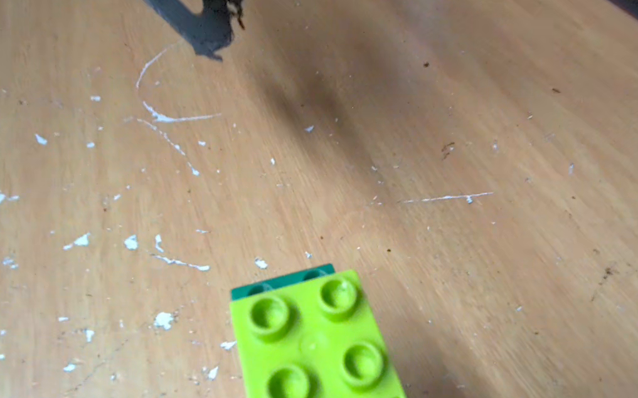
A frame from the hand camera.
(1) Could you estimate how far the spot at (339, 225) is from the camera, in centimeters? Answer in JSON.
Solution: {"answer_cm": 23.9}
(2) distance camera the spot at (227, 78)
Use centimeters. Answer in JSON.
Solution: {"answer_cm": 33.1}
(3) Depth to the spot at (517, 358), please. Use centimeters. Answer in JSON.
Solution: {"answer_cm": 18.7}
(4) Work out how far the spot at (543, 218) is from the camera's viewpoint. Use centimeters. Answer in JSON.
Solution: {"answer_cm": 24.6}
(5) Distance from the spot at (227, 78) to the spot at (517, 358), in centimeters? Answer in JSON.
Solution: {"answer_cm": 26.4}
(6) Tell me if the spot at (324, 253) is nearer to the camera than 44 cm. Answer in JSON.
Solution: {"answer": true}
